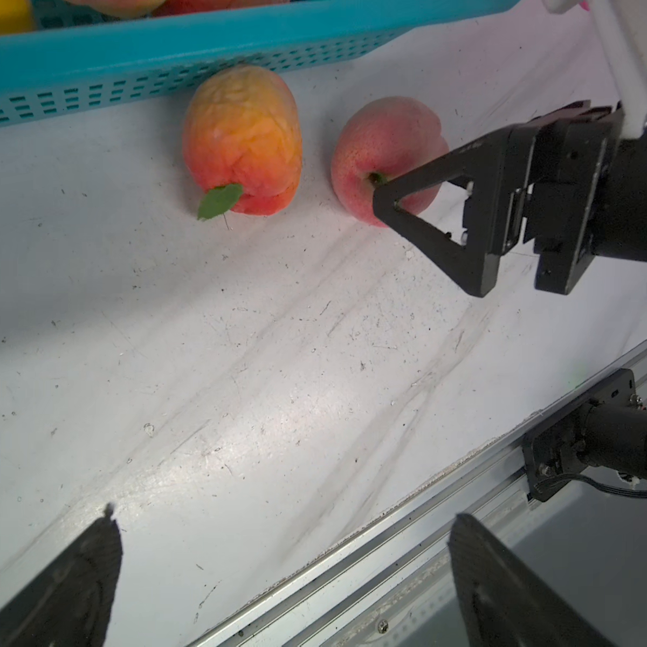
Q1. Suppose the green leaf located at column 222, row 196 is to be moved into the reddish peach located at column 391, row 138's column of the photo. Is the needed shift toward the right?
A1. Yes

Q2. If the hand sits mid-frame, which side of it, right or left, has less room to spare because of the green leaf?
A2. Left

